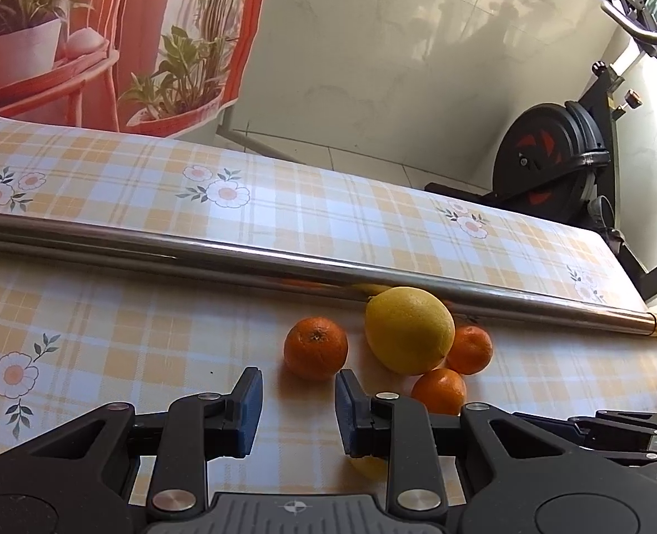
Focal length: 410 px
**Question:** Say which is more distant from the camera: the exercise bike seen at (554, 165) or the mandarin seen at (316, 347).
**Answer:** the exercise bike

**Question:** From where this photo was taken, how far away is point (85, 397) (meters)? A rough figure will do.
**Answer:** 0.20m

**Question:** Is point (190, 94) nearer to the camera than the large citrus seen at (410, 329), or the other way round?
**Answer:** the large citrus seen at (410, 329)

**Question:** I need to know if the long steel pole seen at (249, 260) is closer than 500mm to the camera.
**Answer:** yes

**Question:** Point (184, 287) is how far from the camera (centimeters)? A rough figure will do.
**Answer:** 27cm

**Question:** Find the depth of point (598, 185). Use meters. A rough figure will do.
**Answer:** 0.99m

